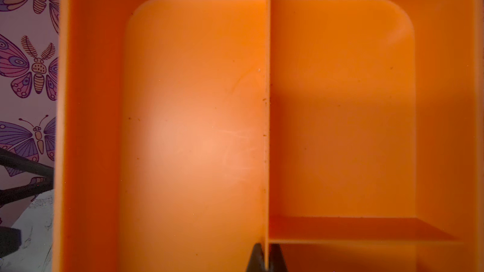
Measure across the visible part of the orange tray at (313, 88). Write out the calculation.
True size ≈ 16.0 cm
Opposite edges: (57, 143), (483, 143)
Apparent size = 483 − 57 = 426 px
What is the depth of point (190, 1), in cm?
10.1
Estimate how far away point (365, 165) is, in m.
0.101
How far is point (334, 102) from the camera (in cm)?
10.1
